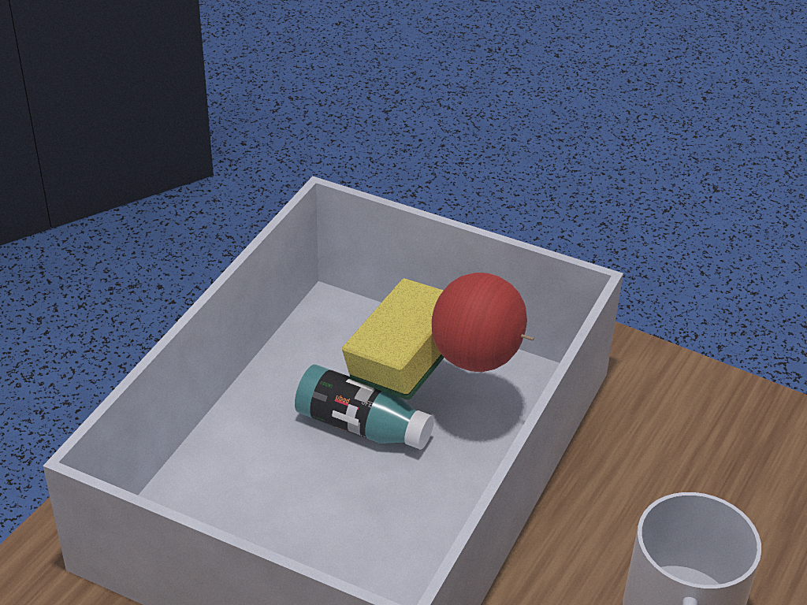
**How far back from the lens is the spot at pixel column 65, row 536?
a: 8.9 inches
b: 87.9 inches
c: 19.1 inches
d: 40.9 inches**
d

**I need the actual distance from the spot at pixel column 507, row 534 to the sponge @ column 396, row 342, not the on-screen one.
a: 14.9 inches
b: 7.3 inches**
b

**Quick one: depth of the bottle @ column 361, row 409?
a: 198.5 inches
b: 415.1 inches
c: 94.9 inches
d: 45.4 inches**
d

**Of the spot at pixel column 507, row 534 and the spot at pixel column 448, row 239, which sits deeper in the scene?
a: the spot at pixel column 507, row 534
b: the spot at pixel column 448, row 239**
b

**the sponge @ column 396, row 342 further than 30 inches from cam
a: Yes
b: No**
a

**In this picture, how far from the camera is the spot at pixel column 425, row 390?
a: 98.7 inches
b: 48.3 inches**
b

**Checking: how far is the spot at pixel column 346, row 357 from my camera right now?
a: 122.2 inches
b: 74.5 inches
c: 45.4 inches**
c

